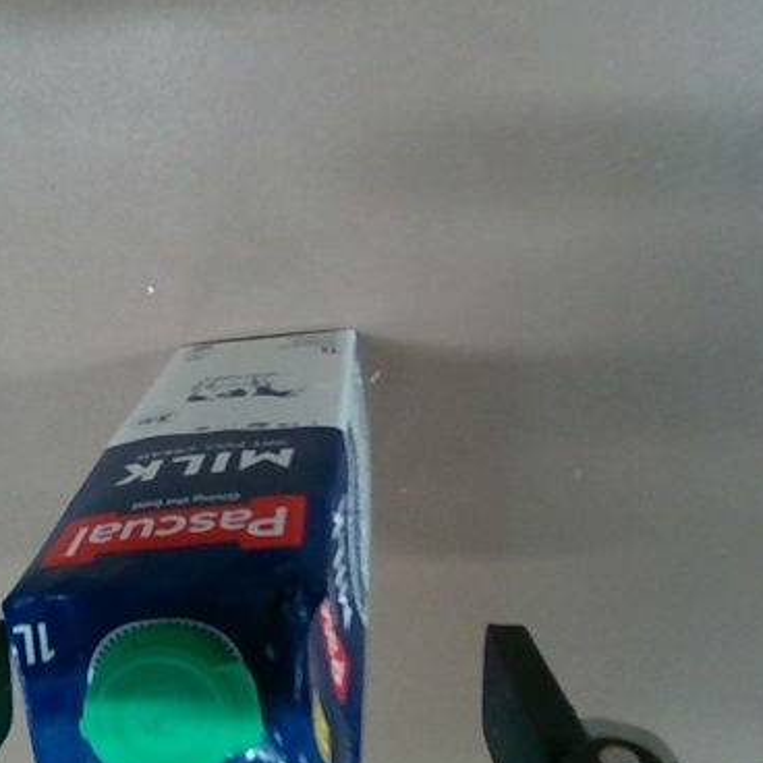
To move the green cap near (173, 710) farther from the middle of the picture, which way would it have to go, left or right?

left

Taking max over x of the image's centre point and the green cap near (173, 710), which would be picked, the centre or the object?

the centre

